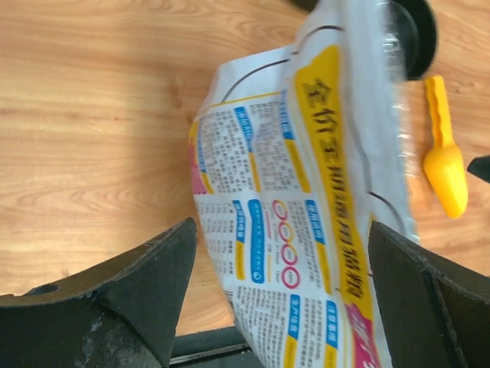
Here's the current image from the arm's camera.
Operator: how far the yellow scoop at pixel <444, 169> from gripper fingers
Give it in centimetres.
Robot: 44.5 cm.
